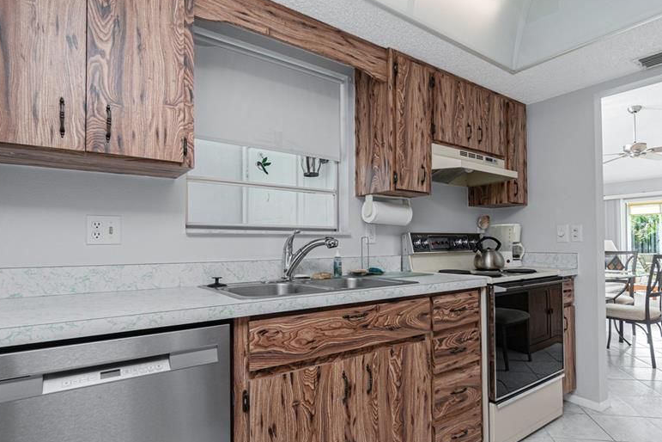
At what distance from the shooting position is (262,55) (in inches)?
86.3

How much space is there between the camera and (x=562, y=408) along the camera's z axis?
2535 mm

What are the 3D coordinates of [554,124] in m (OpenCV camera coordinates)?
(1.75, -0.75, 2.93)

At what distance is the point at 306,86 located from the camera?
2389 mm

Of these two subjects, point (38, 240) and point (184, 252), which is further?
point (184, 252)

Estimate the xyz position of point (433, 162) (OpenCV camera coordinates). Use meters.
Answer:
(0.65, -0.36, 2.41)

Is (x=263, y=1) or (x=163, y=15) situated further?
(x=263, y=1)

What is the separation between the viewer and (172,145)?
1557mm

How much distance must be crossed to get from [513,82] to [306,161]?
158 cm

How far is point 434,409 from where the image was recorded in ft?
6.11

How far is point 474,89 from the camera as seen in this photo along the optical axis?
2716 millimetres

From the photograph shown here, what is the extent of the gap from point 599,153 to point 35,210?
3294mm

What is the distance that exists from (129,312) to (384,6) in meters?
1.70

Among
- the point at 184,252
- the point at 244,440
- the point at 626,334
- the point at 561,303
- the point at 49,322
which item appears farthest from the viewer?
the point at 626,334

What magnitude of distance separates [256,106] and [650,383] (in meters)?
3.68

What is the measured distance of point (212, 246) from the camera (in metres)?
1.94

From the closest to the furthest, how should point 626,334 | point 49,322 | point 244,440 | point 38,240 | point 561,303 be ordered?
1. point 49,322
2. point 244,440
3. point 38,240
4. point 561,303
5. point 626,334

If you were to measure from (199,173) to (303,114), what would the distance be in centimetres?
72

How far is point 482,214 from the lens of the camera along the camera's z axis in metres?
3.26

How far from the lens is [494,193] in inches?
118

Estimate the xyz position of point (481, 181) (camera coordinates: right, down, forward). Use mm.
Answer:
(1179, -310, 2949)

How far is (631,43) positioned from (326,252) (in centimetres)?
211

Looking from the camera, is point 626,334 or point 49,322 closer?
point 49,322
